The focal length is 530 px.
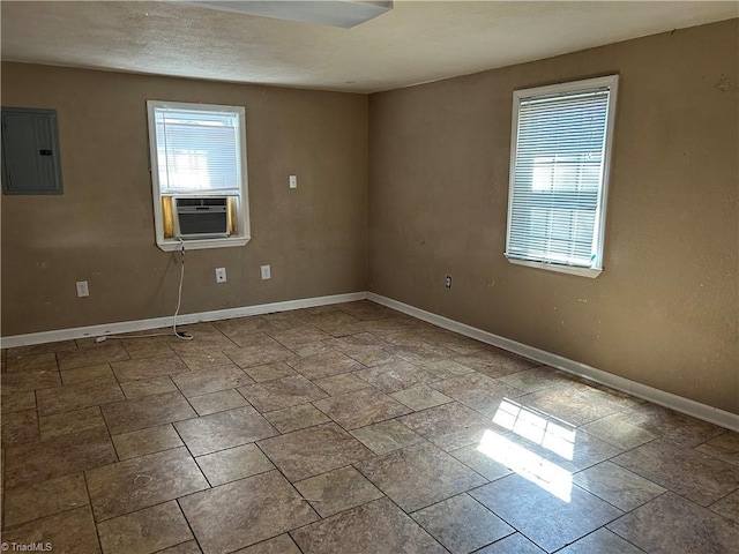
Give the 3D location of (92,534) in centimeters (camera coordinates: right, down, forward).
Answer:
(-106, 99, 203)

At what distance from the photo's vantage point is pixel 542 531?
2066 millimetres

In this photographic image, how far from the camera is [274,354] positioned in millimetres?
4043

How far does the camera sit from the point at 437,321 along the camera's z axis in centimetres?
485

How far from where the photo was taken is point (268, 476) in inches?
95.6

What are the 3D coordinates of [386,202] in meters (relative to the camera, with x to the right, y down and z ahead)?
(0.17, -0.75, 5.35)

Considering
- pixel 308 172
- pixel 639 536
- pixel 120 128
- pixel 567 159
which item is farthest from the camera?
pixel 308 172

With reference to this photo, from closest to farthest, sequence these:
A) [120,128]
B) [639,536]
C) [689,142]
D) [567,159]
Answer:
[639,536]
[689,142]
[567,159]
[120,128]

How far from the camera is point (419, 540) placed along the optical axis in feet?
6.59

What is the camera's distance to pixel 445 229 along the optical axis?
464 centimetres

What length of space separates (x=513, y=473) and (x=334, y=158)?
3708mm

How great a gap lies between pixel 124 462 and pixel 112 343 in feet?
6.45

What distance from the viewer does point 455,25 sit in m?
2.78

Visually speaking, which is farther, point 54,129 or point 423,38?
point 54,129

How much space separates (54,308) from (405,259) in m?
3.05

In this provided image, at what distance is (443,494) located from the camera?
90.4 inches

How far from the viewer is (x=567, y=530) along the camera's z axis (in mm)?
2076

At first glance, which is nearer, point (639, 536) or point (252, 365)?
point (639, 536)

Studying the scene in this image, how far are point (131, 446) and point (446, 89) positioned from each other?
3.51 meters

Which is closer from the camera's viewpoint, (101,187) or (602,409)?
(602,409)

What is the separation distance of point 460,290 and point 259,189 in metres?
2.08

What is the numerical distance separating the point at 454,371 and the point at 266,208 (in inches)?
96.1

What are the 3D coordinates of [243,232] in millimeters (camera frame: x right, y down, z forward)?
(-1186, -417, 4977)
